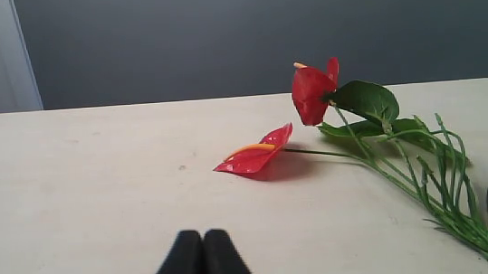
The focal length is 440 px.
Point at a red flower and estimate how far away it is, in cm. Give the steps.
Pixel: (251, 156)
Opposite edges: (252, 145), (263, 166)
Size in pixels = sqrt((263 - 252)^2 + (166 - 145)^2) = 24 px
Physical size: about 2.8 cm
Depth = focal length * physical size / size in pixels = 440 * 2.8 / 24 = 51.3 cm
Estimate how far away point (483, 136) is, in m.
0.57
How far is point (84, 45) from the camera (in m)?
1.06
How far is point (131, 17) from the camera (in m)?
1.02
